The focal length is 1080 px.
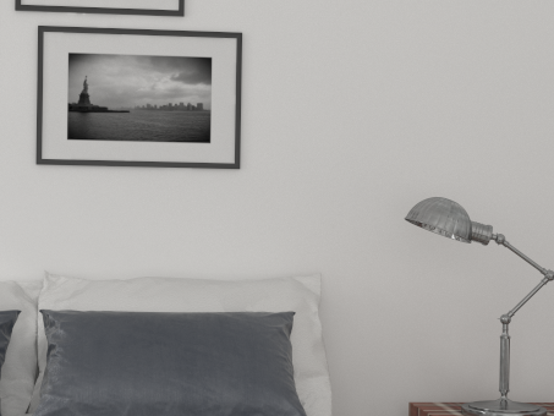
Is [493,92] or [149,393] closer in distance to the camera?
[149,393]

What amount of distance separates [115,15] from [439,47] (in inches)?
46.4

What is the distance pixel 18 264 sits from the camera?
3.79 m

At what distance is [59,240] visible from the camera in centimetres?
381

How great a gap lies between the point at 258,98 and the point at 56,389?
1.35 m

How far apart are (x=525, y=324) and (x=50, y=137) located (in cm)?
185

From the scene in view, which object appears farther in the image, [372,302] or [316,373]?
[372,302]

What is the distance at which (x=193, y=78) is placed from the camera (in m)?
3.88

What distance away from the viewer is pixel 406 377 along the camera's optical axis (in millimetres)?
3955

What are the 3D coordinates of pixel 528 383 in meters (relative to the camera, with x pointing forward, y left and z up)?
(4.02, -0.93, -0.65)

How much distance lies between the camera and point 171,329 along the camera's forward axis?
3.32 m

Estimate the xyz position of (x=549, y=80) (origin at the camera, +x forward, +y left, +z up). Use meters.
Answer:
(4.06, -1.00, 0.47)

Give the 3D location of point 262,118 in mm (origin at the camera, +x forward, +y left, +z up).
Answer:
(3916, 54, 322)

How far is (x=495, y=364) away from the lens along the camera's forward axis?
4001 millimetres

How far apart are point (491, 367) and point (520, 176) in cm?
71

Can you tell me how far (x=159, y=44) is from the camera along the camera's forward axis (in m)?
3.87

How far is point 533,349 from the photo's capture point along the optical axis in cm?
402

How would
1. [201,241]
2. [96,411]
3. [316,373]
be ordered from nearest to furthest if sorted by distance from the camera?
[96,411], [316,373], [201,241]

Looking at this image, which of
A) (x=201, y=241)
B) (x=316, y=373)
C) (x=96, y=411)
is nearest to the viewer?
(x=96, y=411)

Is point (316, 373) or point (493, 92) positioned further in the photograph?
point (493, 92)

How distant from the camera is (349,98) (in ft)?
13.0

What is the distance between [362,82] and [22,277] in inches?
55.3

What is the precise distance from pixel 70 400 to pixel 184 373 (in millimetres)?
341
